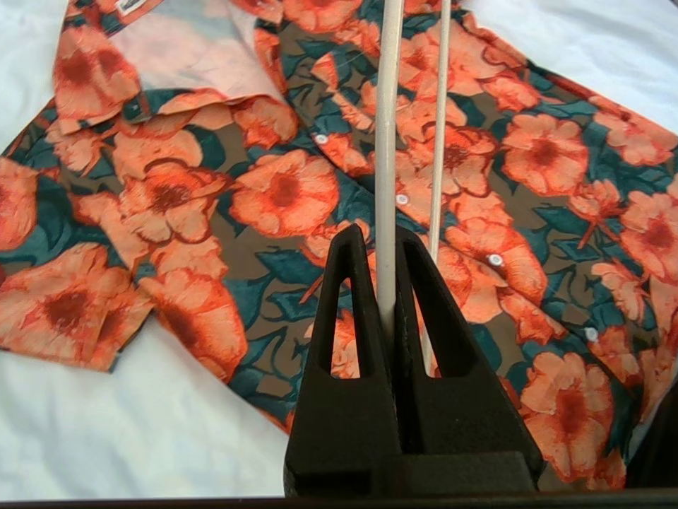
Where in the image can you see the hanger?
(387, 141)

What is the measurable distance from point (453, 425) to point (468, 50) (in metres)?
0.57

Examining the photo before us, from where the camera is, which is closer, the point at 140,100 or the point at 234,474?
the point at 234,474

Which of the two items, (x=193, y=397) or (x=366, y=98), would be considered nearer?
(x=193, y=397)

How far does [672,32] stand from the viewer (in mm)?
604

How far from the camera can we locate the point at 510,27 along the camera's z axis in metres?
0.57

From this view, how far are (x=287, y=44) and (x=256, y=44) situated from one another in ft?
0.12

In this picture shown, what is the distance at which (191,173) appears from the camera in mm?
437

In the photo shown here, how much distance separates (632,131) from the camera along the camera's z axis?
513mm

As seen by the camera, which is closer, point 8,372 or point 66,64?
point 8,372

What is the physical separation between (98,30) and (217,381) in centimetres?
39.2

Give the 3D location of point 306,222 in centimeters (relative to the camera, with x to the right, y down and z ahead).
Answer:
(-3.1, -3.0, 42.7)

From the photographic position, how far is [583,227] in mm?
466

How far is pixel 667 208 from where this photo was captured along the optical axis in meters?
0.49

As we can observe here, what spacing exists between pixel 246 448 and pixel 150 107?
1.107 ft

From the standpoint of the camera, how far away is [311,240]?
0.42 meters

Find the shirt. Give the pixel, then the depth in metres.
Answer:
(278,191), 0.440 metres

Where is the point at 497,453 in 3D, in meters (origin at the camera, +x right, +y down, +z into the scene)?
(0.022, 0.028, 0.063)

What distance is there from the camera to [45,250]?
0.39 m
